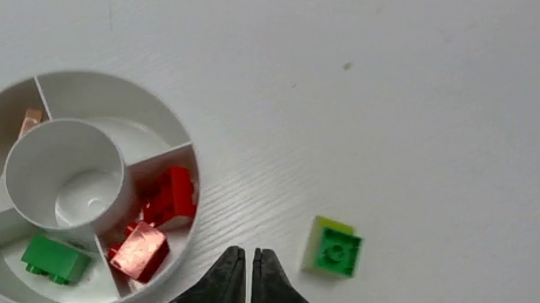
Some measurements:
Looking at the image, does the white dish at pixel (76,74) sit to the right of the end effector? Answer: nope
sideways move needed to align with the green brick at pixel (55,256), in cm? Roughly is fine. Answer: 13 cm left
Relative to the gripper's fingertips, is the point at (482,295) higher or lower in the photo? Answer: lower
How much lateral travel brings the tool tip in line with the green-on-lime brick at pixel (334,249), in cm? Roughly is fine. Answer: 6 cm right
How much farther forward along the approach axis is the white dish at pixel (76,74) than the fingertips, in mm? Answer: 157 mm
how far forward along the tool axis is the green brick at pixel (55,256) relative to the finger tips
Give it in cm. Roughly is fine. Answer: 7 cm
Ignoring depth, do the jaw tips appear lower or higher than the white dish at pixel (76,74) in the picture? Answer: lower
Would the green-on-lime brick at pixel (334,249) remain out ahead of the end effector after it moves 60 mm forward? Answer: yep
